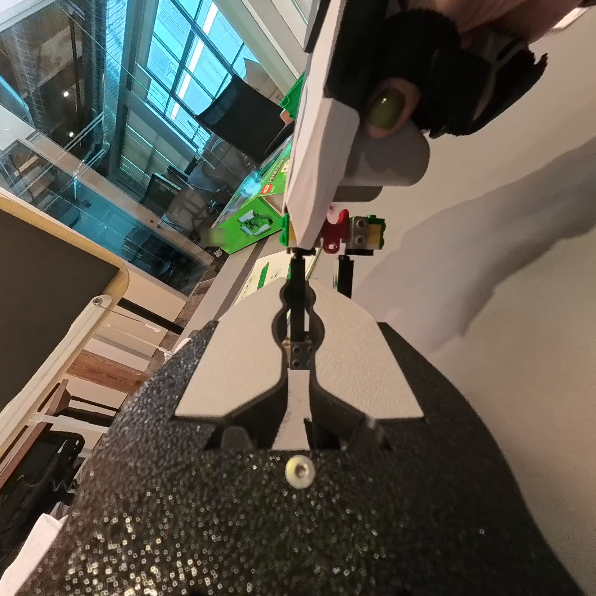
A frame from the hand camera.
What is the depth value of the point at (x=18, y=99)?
Close to 276 cm.
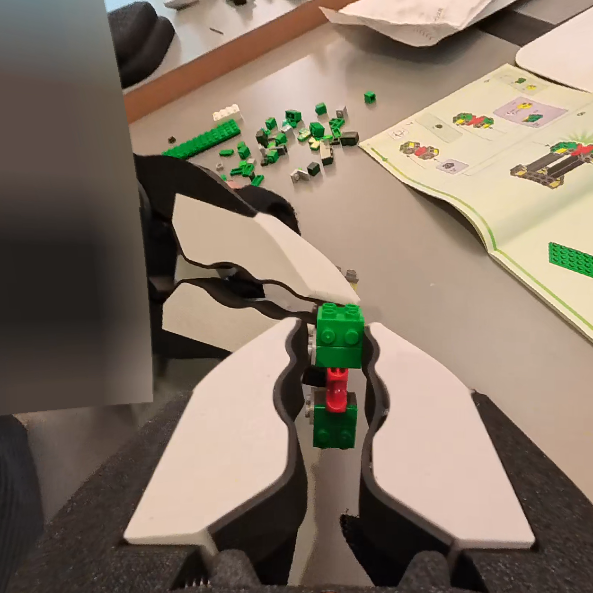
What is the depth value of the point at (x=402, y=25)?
Close to 45 cm.
